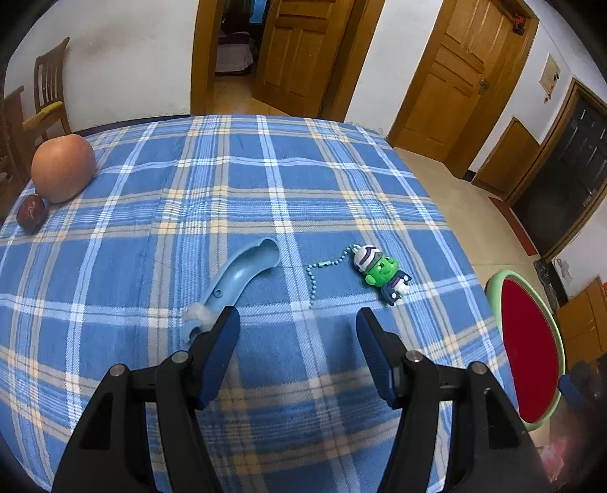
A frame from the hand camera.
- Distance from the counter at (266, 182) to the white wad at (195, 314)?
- 13 cm.
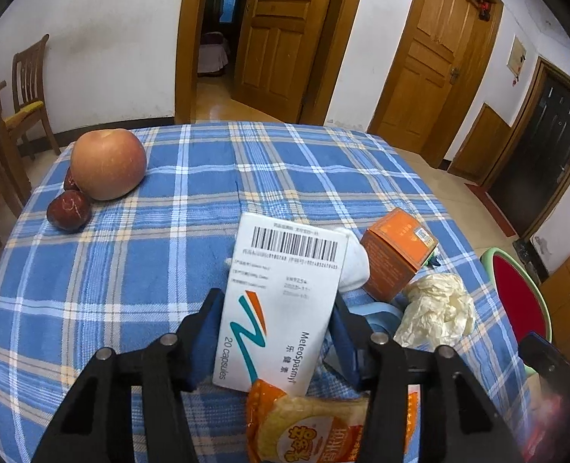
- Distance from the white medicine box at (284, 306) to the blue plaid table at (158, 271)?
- 10 cm.
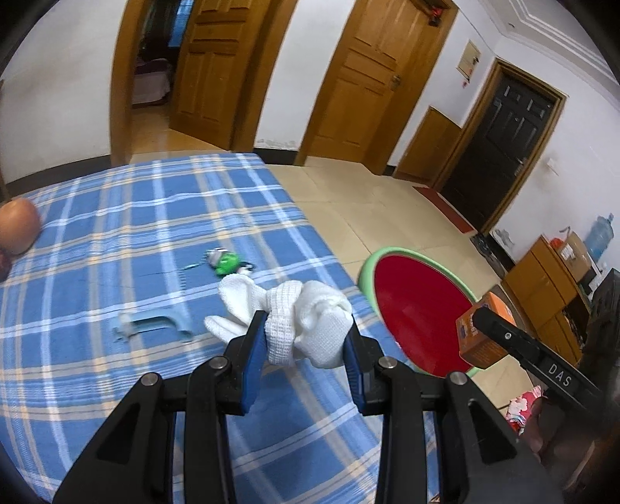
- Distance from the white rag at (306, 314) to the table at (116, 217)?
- 27 cm.
